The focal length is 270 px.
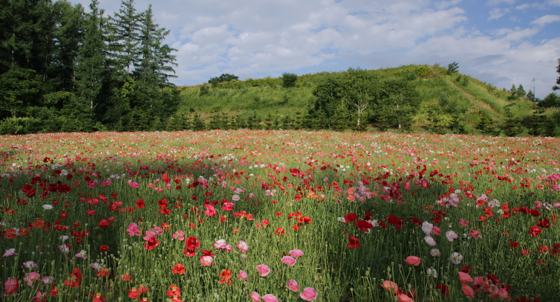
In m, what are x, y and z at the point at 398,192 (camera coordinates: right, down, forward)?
(1.25, 0.44, 2.86)

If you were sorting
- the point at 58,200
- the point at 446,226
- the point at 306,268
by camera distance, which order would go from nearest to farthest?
the point at 306,268 → the point at 446,226 → the point at 58,200

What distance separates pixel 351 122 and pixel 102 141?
15249mm

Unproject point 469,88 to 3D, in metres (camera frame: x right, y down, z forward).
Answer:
(18.85, -6.22, 26.98)

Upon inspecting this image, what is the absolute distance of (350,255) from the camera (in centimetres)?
179

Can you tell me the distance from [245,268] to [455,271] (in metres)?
1.12

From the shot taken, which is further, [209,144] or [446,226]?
[209,144]

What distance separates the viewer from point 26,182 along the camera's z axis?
352 cm

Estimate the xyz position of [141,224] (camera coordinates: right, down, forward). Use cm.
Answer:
(-106, 57, 208)

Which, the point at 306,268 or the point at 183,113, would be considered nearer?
the point at 306,268

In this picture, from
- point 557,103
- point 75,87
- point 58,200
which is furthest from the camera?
point 75,87

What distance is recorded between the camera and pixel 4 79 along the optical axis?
20.9m

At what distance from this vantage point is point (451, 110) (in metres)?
21.5

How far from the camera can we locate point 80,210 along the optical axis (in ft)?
7.88

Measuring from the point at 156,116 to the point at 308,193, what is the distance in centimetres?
2527

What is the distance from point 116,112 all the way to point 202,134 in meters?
15.4

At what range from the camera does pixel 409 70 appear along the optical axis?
34188 millimetres

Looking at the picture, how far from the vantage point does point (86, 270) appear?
1536mm

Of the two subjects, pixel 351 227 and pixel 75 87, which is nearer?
pixel 351 227

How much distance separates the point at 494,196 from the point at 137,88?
3063 cm

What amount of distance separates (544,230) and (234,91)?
34409 mm

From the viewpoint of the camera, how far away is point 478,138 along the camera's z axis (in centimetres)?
1067

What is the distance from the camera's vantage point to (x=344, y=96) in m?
20.9
